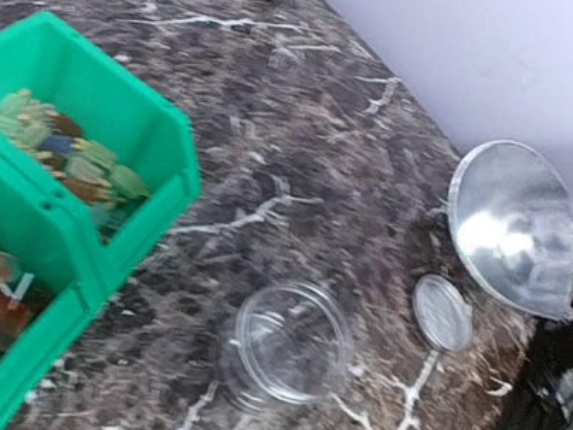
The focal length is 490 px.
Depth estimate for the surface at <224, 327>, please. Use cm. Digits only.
35.2
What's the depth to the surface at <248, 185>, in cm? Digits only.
44.1
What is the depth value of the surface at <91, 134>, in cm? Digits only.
35.7
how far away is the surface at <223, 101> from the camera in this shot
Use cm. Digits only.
48.4
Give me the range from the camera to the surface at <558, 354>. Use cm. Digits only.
57.2
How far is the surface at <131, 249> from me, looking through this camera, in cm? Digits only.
30.0
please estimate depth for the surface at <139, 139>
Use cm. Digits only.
34.6
